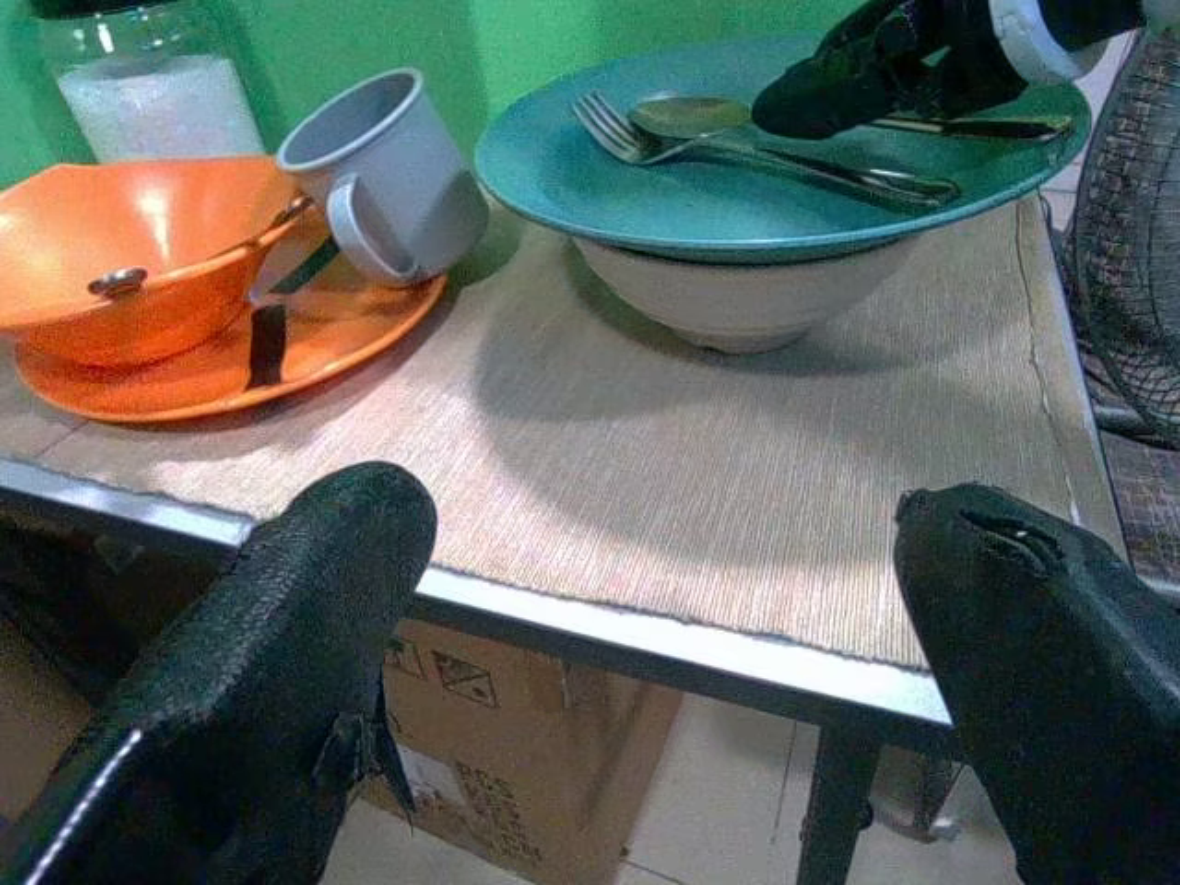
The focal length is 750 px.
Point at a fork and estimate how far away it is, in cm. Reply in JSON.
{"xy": [633, 146], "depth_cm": 33.0}
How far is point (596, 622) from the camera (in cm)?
21.5
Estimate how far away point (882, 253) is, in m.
0.223
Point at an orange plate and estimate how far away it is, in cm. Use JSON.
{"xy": [342, 318], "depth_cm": 35.4}
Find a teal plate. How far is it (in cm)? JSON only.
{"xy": [690, 211], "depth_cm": 29.7}
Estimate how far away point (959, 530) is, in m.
0.083
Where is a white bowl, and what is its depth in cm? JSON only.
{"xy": [734, 308], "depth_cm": 25.2}
